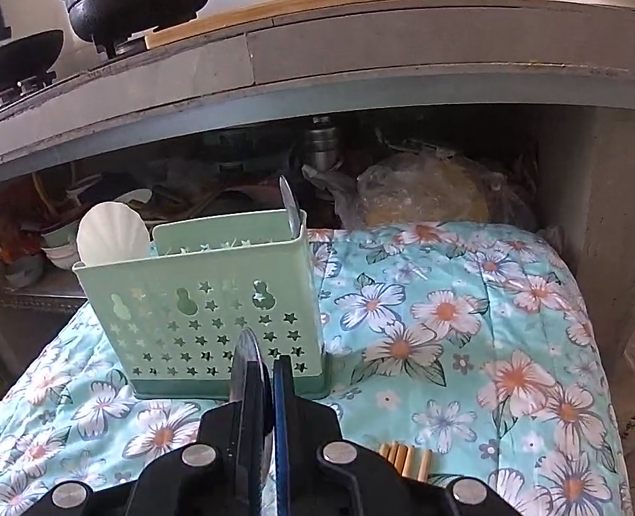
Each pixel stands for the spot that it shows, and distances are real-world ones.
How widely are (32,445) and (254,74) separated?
43.2 cm

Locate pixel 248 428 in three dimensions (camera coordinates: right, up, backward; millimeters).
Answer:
(-15, -39, -89)

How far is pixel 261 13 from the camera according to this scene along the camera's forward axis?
372mm

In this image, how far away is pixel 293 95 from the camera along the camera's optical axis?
0.425m

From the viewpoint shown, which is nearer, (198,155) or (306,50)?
(306,50)

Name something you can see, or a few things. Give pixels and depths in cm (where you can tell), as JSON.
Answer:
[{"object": "mint plastic caddy", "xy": [200, 312], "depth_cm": 30.1}, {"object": "metal spoon", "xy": [246, 345]}, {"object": "quilted floral cloth", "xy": [473, 338], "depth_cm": 34.4}]

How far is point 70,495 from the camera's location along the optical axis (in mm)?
57

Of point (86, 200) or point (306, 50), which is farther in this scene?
point (86, 200)

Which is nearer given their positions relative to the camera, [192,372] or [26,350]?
[192,372]

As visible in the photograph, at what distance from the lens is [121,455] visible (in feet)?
0.948

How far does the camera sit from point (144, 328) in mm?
313

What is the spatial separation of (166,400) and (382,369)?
188 mm

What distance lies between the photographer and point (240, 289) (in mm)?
289

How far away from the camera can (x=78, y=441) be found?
0.992 ft

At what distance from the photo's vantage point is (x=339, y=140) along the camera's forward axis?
2.862ft

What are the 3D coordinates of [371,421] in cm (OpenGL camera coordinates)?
(4.2, -11.9, -28.8)

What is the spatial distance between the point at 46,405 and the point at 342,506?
0.396 meters

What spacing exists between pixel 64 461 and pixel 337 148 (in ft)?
2.512
